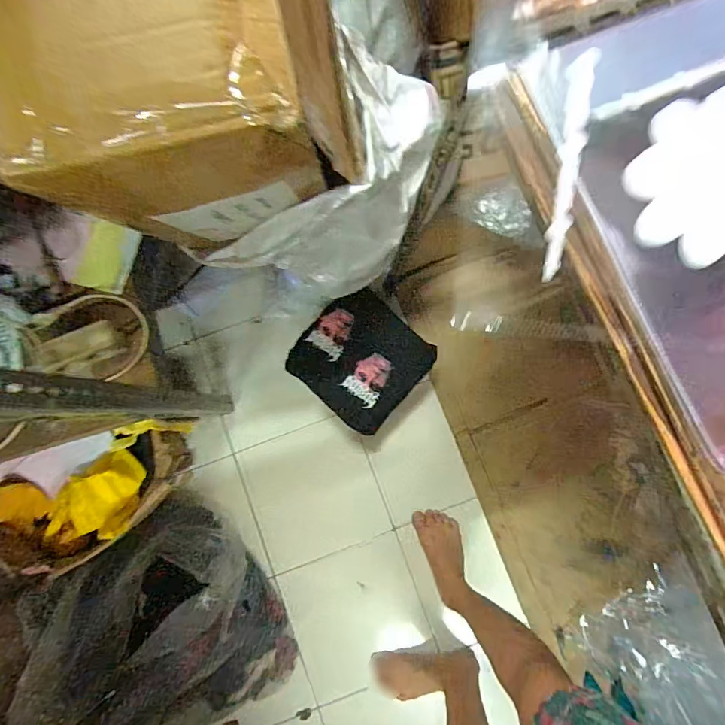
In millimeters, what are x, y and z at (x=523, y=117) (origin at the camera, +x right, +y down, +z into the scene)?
(148, -225, 395)

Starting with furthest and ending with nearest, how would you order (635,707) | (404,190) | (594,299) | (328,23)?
(635,707) → (404,190) → (328,23) → (594,299)

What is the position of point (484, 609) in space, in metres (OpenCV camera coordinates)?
(0.243, 0.492, 0.856)

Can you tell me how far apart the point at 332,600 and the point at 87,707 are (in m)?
0.516

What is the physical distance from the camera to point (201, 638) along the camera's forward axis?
913 mm

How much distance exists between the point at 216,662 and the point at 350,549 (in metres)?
0.370

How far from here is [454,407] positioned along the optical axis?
3.503ft

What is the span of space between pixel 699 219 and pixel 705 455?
0.609ft

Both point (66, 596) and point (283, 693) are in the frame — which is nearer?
point (66, 596)

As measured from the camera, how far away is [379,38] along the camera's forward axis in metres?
0.811

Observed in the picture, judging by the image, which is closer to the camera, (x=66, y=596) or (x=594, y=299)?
(x=594, y=299)

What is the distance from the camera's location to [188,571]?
976 millimetres

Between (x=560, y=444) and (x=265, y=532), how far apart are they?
0.737 meters

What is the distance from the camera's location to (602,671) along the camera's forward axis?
95.9cm

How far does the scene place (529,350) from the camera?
1.021 metres

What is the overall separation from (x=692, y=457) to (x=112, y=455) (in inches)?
38.09

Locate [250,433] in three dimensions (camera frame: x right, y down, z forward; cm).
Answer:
(-27.7, 17.6, 106.7)

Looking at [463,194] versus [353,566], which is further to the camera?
[353,566]

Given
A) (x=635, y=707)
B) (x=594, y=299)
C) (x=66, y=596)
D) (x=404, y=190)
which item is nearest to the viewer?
(x=594, y=299)

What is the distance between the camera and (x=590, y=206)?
0.375 m

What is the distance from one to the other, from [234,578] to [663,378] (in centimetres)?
91.6

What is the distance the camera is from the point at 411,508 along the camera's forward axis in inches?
41.89

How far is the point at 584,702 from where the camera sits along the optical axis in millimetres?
533
